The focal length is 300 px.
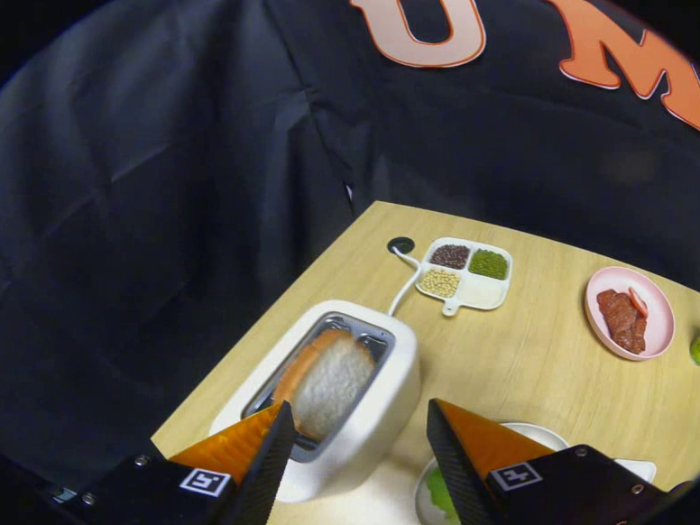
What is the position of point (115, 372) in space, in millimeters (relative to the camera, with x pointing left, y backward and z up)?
(682, -589, -337)

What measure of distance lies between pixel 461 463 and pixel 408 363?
6.27 inches

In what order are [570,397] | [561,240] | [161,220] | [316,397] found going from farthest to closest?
[161,220] > [561,240] > [570,397] > [316,397]

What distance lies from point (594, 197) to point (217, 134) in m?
0.978

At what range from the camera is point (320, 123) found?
2.817 ft

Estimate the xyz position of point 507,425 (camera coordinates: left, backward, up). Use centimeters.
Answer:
(-19.3, -27.1, -22.5)

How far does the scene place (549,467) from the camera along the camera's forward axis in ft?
0.169

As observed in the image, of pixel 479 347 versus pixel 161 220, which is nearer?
pixel 479 347

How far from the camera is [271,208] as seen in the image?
35.91 inches

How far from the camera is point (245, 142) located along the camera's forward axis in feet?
2.590

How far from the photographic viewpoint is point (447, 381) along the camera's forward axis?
365 millimetres

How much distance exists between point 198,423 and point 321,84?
102.9 cm

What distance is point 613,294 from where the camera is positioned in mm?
363

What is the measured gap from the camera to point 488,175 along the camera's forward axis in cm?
66.3

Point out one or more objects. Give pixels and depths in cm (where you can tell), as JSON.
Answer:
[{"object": "white plate", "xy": [430, 510]}, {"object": "white toaster", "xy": [365, 401], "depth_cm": 20.8}, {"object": "wooden desk", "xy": [521, 373], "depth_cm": 34.4}, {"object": "divided tray", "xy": [466, 274], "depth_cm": 49.4}]

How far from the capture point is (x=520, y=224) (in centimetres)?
67.5

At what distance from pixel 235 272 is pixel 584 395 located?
947 millimetres

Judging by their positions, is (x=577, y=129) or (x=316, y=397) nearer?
(x=316, y=397)
